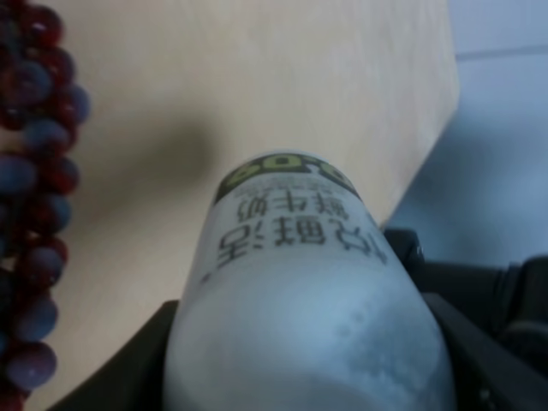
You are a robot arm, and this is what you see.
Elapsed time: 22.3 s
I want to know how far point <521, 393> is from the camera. Its depth is about 81 mm.
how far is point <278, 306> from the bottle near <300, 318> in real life About 4 mm, straight-line.
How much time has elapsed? 22.3 s
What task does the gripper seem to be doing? Gripping a white bottle
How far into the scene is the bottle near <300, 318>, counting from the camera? Close to 81 mm.
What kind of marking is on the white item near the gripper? Printed Chinese characters
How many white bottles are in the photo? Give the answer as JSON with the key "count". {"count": 1}
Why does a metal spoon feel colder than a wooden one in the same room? Metal conducts heat away from your hand faster than wood does.
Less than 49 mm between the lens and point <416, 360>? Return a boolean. False
